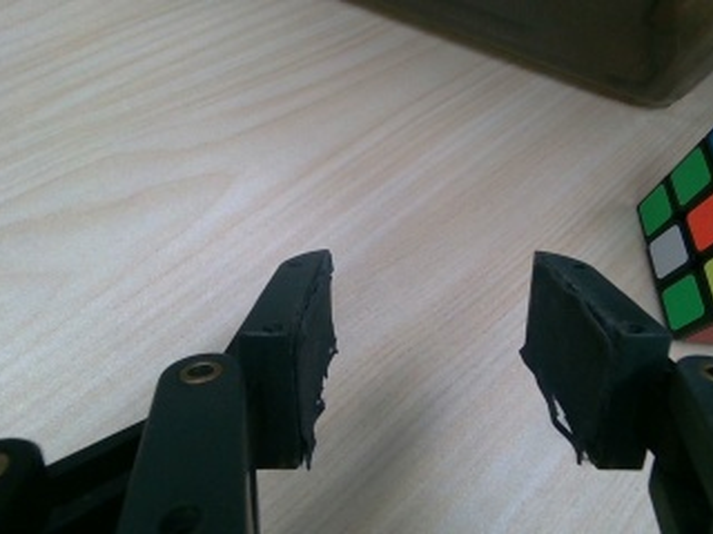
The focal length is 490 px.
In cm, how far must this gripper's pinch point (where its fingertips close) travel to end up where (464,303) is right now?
4.5

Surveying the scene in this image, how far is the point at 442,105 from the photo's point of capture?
0.636 ft

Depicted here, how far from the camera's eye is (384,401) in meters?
0.14

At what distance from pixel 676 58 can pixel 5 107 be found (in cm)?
25.2

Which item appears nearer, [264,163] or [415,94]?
[264,163]

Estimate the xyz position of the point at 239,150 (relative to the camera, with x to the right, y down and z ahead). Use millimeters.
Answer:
(-40, -41, 171)

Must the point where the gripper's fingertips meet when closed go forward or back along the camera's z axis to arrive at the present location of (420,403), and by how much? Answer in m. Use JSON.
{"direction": "forward", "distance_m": 0.025}

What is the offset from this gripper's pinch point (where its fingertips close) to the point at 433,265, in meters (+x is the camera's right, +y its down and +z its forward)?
(0.007, -0.008, 0.046)

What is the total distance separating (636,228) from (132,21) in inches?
8.29

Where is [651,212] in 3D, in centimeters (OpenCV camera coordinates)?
(10.8, -2.0, 16.9)

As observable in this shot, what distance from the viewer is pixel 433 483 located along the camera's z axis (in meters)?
0.13

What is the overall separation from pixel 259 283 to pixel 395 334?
0.144 feet

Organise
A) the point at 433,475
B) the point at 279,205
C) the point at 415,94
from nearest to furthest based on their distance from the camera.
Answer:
1. the point at 433,475
2. the point at 279,205
3. the point at 415,94

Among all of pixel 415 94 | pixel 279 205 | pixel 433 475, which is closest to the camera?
pixel 433 475

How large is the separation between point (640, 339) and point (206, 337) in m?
0.11

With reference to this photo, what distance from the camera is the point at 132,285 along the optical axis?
144 mm

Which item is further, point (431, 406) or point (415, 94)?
point (415, 94)

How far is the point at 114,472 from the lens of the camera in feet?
0.22

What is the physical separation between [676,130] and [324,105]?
0.16 m

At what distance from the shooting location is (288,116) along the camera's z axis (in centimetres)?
18.1

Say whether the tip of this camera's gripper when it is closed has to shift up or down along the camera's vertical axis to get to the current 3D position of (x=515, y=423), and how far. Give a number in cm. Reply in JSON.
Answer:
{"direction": "down", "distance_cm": 3.8}

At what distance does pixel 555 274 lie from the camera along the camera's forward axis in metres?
0.08

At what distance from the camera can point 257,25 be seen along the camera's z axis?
0.662 feet

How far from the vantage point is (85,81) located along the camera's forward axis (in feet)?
0.58

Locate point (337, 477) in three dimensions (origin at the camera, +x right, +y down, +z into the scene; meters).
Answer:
(-0.005, 0.055, 0.126)

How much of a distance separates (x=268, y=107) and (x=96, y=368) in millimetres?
105
